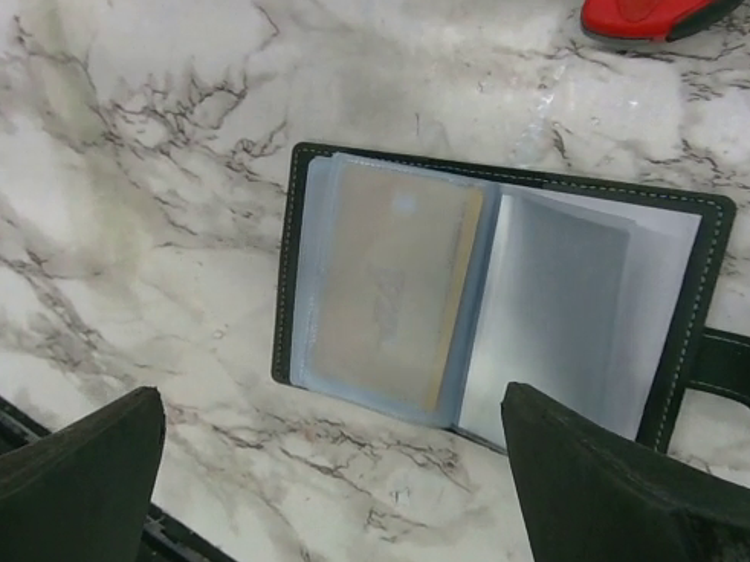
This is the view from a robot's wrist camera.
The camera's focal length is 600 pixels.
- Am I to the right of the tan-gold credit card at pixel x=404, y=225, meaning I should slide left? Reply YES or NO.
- NO
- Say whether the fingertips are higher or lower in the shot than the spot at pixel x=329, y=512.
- higher
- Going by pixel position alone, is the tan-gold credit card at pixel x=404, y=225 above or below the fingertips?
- above
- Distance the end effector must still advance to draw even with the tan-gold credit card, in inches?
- around 3.4 inches
